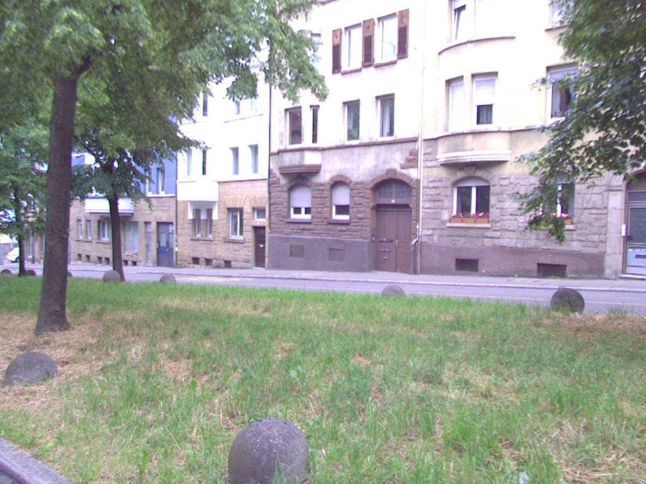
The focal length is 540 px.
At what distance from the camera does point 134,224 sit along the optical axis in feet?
120

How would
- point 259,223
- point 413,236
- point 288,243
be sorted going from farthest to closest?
point 259,223 → point 288,243 → point 413,236

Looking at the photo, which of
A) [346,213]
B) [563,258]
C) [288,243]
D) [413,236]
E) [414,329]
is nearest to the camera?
[414,329]

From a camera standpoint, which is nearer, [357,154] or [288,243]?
[357,154]

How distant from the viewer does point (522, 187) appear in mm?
18114

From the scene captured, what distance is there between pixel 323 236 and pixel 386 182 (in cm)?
416

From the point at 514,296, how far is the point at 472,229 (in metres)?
5.63

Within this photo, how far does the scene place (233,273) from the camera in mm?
29148

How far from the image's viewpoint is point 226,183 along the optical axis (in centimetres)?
2941

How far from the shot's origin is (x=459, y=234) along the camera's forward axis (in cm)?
1982

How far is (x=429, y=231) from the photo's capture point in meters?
20.7

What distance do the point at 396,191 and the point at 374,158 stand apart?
171 cm

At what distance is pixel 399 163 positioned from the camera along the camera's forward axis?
21.6m

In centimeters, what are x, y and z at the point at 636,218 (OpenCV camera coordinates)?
(945, -69, 1606)

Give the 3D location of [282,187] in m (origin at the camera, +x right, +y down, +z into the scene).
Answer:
(-1.97, -2.62, 26.42)

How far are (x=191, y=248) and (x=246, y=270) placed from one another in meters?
5.35

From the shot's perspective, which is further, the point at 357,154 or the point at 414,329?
the point at 357,154

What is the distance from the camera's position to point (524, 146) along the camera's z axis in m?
18.1

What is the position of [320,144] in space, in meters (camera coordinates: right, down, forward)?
(-0.13, -4.29, 24.57)

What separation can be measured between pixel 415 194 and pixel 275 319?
1358 centimetres

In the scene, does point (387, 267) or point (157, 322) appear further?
point (387, 267)

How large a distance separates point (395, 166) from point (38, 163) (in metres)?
14.0

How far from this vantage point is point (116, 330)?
26.6 ft
